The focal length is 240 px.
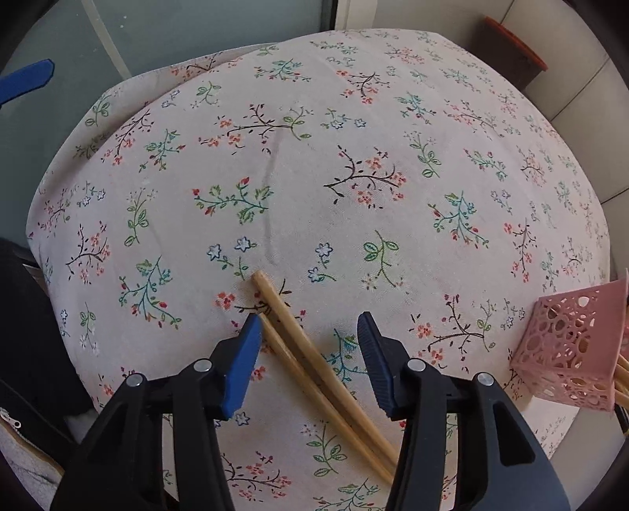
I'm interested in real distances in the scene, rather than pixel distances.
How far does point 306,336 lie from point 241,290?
4.5 cm

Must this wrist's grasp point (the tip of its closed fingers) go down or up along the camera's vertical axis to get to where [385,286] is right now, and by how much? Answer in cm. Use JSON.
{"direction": "up", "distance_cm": 2.0}

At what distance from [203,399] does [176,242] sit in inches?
4.24

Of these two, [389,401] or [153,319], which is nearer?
[389,401]

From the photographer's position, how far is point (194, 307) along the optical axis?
13.1 cm

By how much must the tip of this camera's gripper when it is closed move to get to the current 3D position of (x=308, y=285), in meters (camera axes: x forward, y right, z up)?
(0.007, -0.003, 0.022)

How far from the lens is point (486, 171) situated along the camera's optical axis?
0.533 ft

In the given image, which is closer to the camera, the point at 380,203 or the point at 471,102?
the point at 380,203

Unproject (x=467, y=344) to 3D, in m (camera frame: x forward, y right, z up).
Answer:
(0.131, 0.106, -0.058)

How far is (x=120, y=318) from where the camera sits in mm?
125

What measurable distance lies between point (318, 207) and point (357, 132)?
0.235 feet

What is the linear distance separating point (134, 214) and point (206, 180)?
63 mm

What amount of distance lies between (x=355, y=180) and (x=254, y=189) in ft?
0.215

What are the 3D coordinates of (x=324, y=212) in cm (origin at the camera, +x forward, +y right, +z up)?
(14.6, 0.8, 2.9)

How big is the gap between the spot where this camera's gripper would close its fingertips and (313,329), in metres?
0.003

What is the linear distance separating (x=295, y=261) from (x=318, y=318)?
0.035 m

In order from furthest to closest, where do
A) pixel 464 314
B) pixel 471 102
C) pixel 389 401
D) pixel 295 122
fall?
pixel 471 102, pixel 295 122, pixel 464 314, pixel 389 401

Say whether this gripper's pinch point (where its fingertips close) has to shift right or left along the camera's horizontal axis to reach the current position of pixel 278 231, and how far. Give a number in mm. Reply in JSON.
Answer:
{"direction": "left", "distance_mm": 20}

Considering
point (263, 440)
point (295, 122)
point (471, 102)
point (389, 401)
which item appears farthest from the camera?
point (471, 102)

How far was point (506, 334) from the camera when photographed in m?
0.133

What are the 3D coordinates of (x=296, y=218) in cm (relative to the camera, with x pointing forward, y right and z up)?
(14.4, -0.9, 2.5)

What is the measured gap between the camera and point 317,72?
0.178m

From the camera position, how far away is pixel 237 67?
0.176 meters

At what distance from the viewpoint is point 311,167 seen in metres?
0.153

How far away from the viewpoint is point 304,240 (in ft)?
0.465

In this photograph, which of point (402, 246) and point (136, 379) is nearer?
point (136, 379)

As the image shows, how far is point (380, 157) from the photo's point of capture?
0.516 ft
